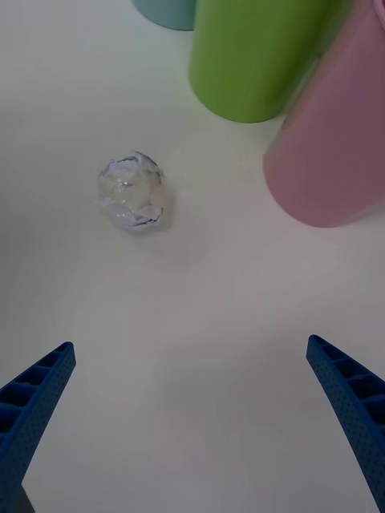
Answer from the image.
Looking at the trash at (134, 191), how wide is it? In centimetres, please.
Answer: 6.6 centimetres
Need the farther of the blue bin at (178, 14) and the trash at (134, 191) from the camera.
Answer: the blue bin
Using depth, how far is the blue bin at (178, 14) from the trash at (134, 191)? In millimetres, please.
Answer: 296 millimetres
